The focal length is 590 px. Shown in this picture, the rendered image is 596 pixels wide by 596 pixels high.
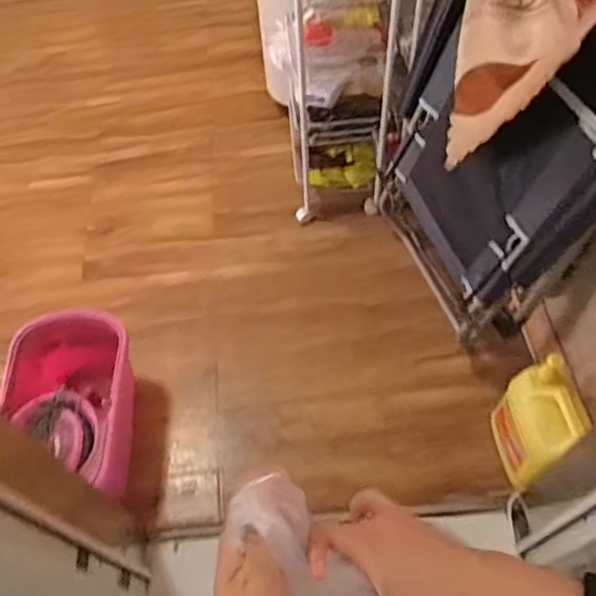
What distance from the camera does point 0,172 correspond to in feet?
6.107

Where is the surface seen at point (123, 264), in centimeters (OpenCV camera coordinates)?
(-52.4, -10.2, 173.8)

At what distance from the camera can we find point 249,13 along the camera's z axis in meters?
2.193

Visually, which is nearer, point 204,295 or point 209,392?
point 209,392

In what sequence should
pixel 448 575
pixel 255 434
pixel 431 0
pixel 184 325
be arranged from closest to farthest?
pixel 448 575 < pixel 431 0 < pixel 255 434 < pixel 184 325

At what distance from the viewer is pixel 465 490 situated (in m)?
1.480

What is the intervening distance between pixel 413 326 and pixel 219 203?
2.329 ft

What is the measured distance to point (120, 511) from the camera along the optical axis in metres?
1.230

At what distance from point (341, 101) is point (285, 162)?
1.127 ft

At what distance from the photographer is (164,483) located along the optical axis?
1.379 meters

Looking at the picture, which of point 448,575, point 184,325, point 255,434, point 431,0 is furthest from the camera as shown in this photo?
point 184,325

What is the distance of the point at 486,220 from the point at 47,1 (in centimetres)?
223.6

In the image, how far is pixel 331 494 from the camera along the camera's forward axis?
1.410 metres

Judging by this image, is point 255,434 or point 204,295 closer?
point 255,434

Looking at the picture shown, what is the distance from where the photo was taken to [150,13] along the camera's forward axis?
232.0cm

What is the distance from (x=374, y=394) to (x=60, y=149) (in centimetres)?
131.3

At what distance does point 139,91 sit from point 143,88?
0.074 feet

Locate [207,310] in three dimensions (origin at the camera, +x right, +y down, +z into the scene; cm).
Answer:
(-25.8, 3.5, 166.5)

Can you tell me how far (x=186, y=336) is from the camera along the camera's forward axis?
1.625 meters

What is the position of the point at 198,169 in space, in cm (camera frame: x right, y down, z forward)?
(-32.8, -42.7, 191.6)

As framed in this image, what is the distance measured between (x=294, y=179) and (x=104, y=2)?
136.1 cm

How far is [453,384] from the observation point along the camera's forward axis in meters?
1.521

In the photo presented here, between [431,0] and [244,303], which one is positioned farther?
[244,303]
